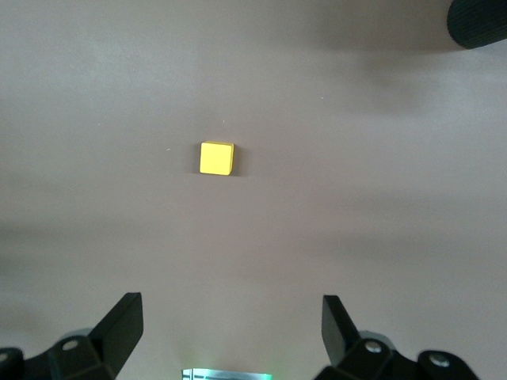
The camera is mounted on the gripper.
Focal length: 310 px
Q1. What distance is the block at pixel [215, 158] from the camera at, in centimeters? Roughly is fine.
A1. Approx. 50 centimeters

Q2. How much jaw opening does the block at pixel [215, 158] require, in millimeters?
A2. Approx. 56 millimeters

